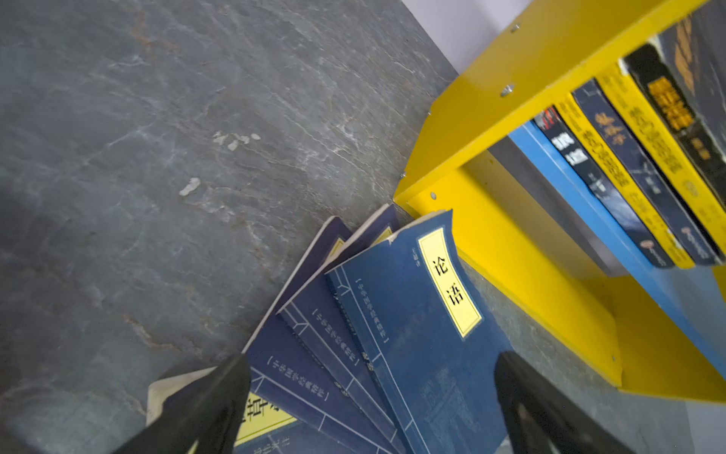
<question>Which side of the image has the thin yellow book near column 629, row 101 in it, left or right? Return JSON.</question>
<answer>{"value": "right"}</answer>
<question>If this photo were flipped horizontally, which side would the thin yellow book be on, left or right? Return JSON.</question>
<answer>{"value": "left"}</answer>
